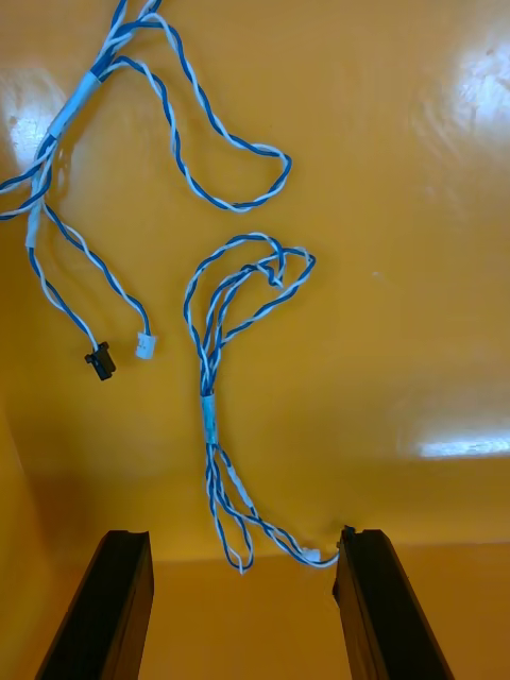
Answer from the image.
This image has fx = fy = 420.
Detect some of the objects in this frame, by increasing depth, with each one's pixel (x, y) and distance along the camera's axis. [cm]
1. blue white twisted cable: [106, 62], 11.1 cm
2. blue white twisted cable: [209, 349], 14.4 cm

